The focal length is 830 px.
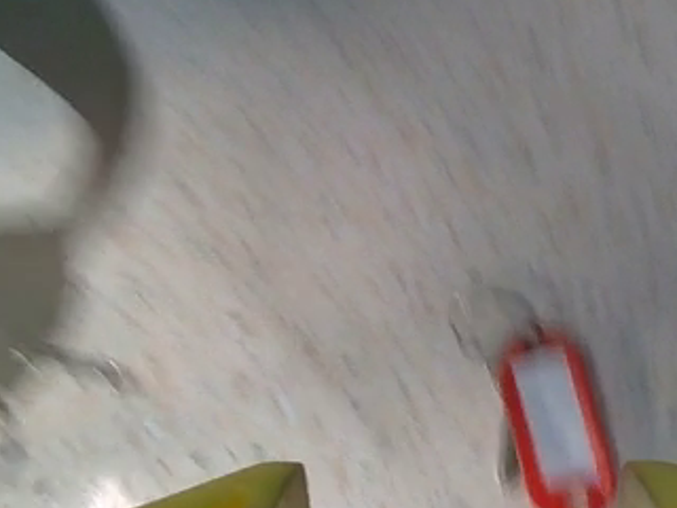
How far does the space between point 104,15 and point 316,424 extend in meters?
0.169

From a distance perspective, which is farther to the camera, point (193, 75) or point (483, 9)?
point (193, 75)

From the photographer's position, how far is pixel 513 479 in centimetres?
20.7

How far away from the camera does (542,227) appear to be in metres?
0.224

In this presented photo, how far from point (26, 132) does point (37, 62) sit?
0.092 ft

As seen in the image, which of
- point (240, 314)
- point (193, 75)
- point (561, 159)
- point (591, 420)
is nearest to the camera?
point (591, 420)

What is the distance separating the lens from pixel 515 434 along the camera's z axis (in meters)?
0.207

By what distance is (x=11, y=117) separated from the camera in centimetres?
30.3

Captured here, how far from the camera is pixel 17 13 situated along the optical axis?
0.318 metres

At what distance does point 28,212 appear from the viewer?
0.940 feet

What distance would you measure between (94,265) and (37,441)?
5.4 centimetres

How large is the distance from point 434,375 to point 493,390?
0.017 meters

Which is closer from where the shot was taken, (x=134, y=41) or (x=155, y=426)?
(x=155, y=426)

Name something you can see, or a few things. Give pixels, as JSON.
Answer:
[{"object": "keyring", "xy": [557, 424]}]

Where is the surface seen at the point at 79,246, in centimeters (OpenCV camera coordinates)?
(-8.1, -0.3, 27.5)

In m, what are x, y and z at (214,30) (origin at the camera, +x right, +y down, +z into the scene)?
(-0.041, -0.076, 0.284)

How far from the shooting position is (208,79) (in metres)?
0.278

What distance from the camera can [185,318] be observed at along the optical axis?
0.833 ft
